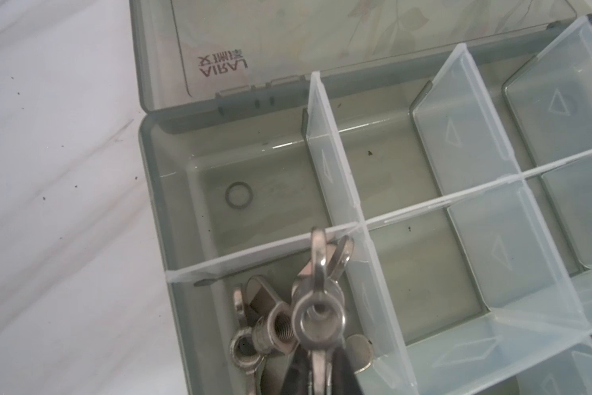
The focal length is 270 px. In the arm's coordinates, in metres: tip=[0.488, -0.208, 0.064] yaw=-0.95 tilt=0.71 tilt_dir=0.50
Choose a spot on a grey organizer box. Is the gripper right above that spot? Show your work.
Grey organizer box: pixel (572, 240)
Going straight down, the gripper lands at: (318, 367)
Error right in the image ≈ 0.167 m
Error up in the image ≈ 0.051 m
Image right, in the arm's axes = (cos(yaw), sin(yaw)) = (cos(-0.95), sin(-0.95)) = (0.582, -0.813)
Image up, in the arm's axes = (-sin(yaw), cos(yaw)) = (0.813, 0.582)
Move = error right * image right + error up * image up = 0.167 * (0.582, -0.813) + 0.051 * (0.813, 0.582) = (0.139, -0.106) m
Goal = tip + move = (0.488, -0.208) + (0.139, -0.106) = (0.627, -0.314) m
Distance to move = sqrt(0.139^2 + (-0.106)^2) = 0.175 m
Lined up (within 0.02 m)? 0.175 >= 0.02, so no
